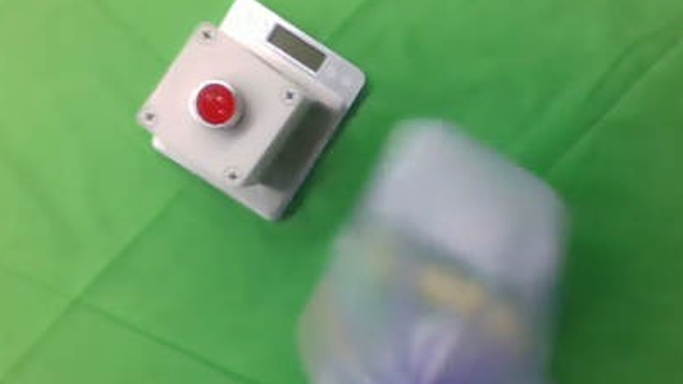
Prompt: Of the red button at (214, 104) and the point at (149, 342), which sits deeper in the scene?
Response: the point at (149, 342)

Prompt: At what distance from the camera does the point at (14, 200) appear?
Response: 58.7 centimeters

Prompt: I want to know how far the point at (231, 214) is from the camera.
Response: 57.2 centimeters

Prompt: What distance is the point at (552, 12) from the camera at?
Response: 54.1 centimeters

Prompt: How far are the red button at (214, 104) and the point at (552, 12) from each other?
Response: 25.1 centimeters

